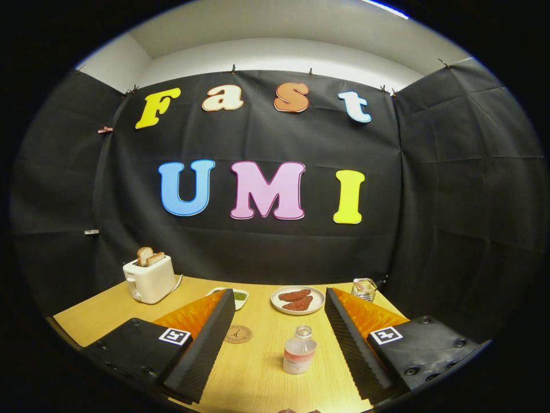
Operator: The surface at (x=269, y=287) is less than 1300 mm from camera, true?
[A] Yes
[B] No
Robot: A
Operator: distance camera the surface at (x=206, y=303)
[A] 110 mm
[B] 56 mm
[C] 28 mm
Robot: A
Operator: What is the depth value of the surface at (x=195, y=328)?
[A] 75 mm
[B] 43 mm
Robot: A
Operator: Checking: how far is the surface at (x=228, y=316) from my camera right now?
[A] 24 mm
[B] 11 mm
[C] 112 mm
[D] 52 mm
Robot: C
Operator: Say the depth of the surface at (x=319, y=167).
[A] 869 mm
[B] 1478 mm
Robot: A
Operator: The surface at (x=204, y=218) is how far from the camera?
[A] 4224 mm
[B] 2475 mm
[C] 850 mm
[D] 1450 mm
Robot: C
